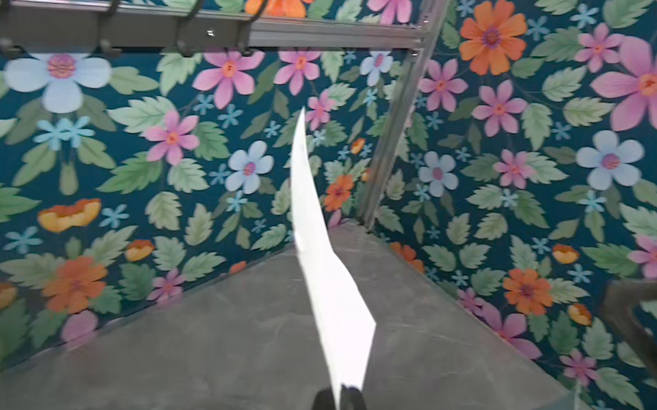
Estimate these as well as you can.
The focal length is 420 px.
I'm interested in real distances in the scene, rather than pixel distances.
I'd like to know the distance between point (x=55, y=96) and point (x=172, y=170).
Approx. 17.3 cm
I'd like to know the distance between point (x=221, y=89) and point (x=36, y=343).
Approx. 38.8 cm
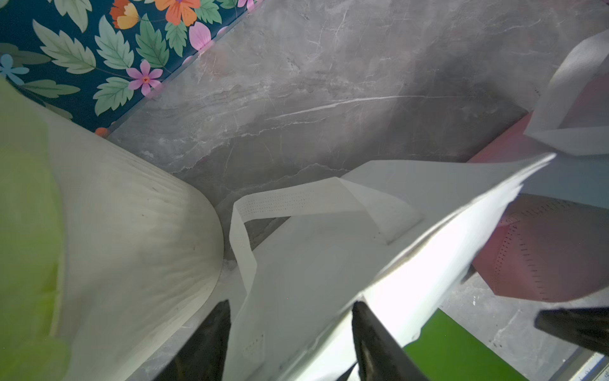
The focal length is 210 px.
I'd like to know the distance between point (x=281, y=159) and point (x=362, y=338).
Approx. 29.7 cm
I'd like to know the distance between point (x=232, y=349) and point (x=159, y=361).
Approx. 31.9 cm
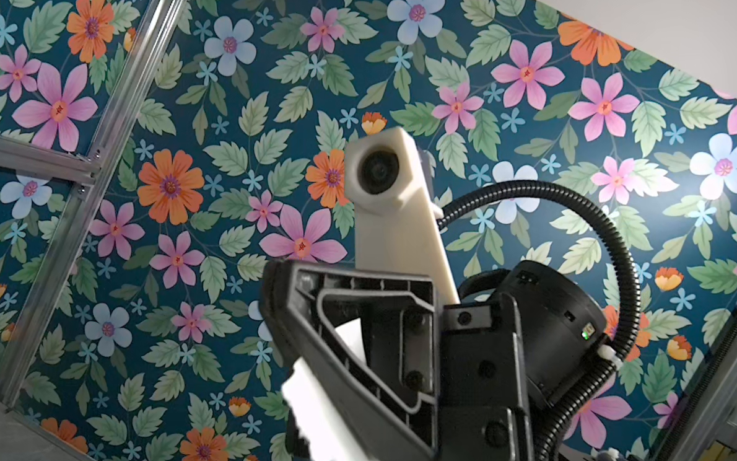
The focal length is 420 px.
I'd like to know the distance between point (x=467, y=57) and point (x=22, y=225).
Approx. 74.1 cm
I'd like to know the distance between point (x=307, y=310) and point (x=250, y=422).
Approx. 67.9 cm
